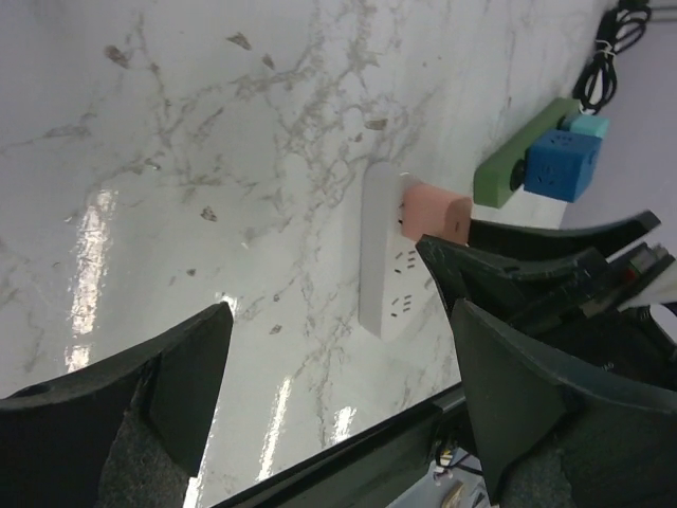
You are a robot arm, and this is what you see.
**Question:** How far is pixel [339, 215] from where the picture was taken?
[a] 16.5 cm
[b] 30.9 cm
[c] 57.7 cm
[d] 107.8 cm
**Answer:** [b] 30.9 cm

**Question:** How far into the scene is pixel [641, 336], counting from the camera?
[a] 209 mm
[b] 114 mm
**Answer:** [a] 209 mm

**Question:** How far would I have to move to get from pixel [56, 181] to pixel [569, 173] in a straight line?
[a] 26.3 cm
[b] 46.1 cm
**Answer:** [b] 46.1 cm

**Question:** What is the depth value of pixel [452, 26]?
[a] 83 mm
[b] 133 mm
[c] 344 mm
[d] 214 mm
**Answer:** [c] 344 mm

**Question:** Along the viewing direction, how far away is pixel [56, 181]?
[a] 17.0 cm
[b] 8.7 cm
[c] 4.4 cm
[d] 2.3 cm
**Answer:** [a] 17.0 cm

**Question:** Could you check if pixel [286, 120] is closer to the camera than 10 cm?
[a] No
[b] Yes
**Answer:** [a] No

